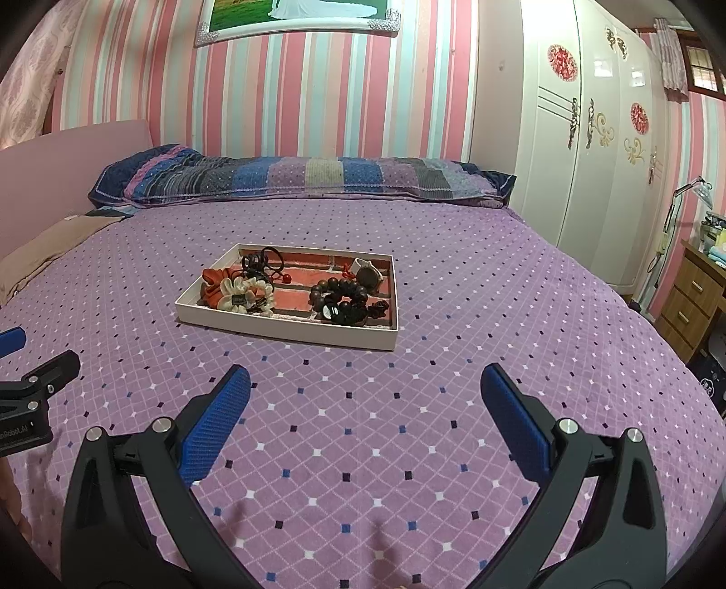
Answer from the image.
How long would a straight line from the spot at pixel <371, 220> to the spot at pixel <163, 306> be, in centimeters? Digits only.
66.0
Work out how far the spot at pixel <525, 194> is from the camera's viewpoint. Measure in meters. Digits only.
1.176
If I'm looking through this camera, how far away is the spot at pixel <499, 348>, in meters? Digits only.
0.366
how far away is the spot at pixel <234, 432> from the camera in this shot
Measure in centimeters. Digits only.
22.9
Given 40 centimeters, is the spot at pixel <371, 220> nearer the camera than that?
no
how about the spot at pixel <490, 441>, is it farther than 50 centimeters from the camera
no
